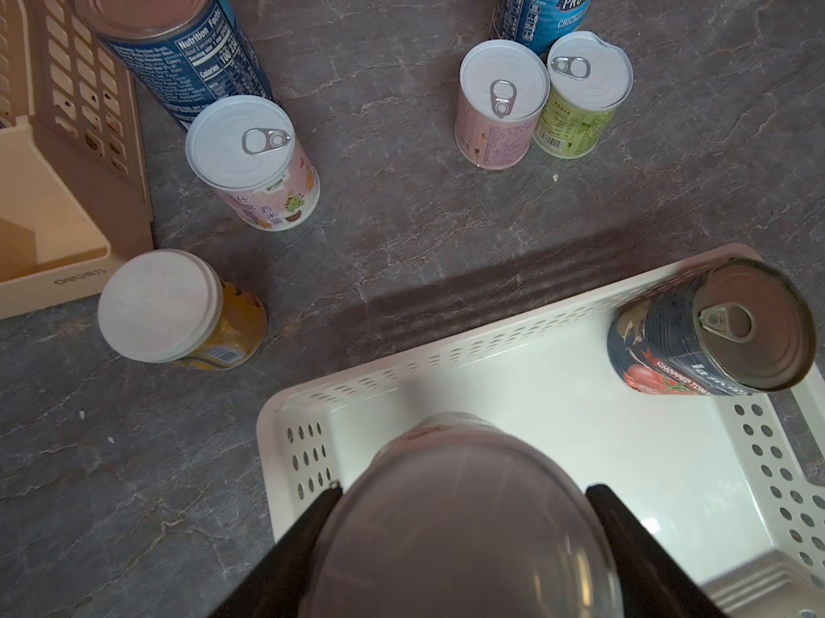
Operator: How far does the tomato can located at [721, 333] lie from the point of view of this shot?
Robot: 0.198 metres
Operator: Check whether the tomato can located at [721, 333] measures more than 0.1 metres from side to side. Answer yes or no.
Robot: no
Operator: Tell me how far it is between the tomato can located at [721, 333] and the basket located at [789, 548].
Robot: 0.200 metres
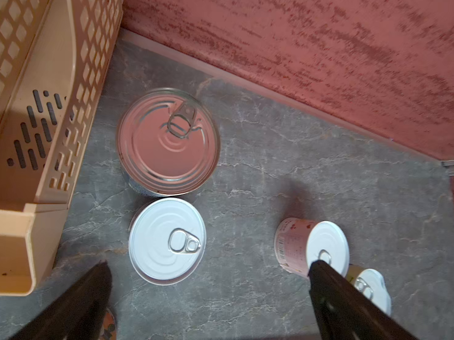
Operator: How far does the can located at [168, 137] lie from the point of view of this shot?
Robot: 0.175 metres
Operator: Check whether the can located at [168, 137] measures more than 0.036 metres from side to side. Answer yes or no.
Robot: yes
